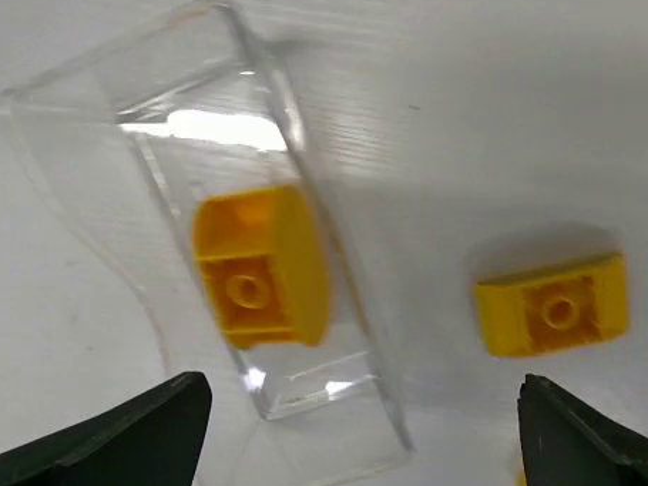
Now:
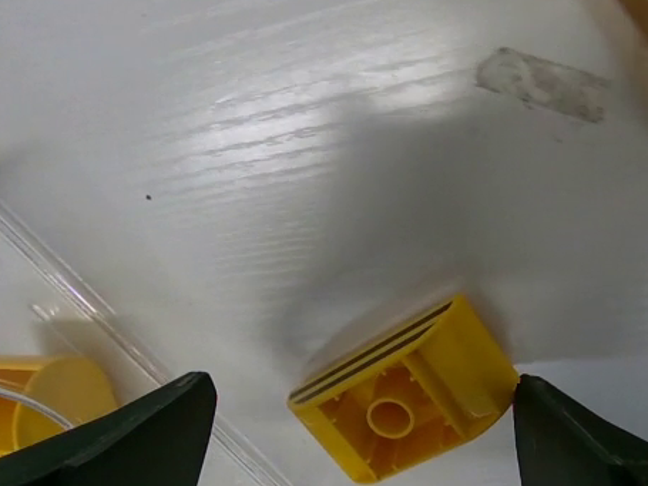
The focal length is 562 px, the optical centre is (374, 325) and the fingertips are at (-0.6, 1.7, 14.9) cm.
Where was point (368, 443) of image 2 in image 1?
[533, 327]
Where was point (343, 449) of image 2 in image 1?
[508, 328]
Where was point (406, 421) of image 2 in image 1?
[569, 317]
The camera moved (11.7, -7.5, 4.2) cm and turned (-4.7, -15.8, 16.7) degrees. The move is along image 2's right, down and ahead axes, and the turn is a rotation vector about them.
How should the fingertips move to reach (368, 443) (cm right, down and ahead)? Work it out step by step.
Match in image 1: (533, 327)
Lens distortion: small
Without the rotation = (533, 327) rotated by (4.7, 15.8, -16.7) degrees = (705, 202)
Parallax in x = 705 - 368 = 337 px
Pixels from centre = 705 - 374 = 331 px
Depth = (focal length * move right - pixels from centre * move ahead) / parallax = (562 * 11.7 - 331 * 4.2) / 337 = (6575.4 - 1390.2) / 337 = 5185.2 / 337 = 15.4 cm
Right of the camera = (x - centre x) * depth / focal length = (368 - 374) * 15.4 / 562 = -0.2 cm
Down from the camera = (y - centre y) * depth / focal length = (443 - 325) * 15.4 / 562 = 3.2 cm
Offset = (right, down, depth) - fingertips = (-0.2, 3.2, 15.4) - (-0.6, 1.7, 14.9) = (0.4, 1.5, 0.5) cm
If I closed now, would that point be between the fingertips? maybe
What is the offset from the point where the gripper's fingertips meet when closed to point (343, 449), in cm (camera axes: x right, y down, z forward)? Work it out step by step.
Match in image 1: (508, 328)
Lens distortion: small
Without the rotation = (508, 328) rotated by (4.7, 15.8, -16.7) degrees = (675, 212)
Parallax in x = 675 - 343 = 332 px
Pixels from centre = 675 - 374 = 301 px
Depth = (focal length * move right - pixels from centre * move ahead) / parallax = (562 * 11.7 - 301 * 4.2) / 332 = (6575.4 - 1264.2) / 332 = 5311.2 / 332 = 16.0 cm
Right of the camera = (x - centre x) * depth / focal length = (343 - 374) * 16.0 / 562 = -0.9 cm
Down from the camera = (y - centre y) * depth / focal length = (449 - 325) * 16.0 / 562 = 3.5 cm
Offset = (right, down, depth) - fingertips = (-0.9, 3.5, 16.0) - (-0.6, 1.7, 14.9) = (-0.3, 1.8, 1.1) cm
If I closed now, would that point be between the fingertips? no
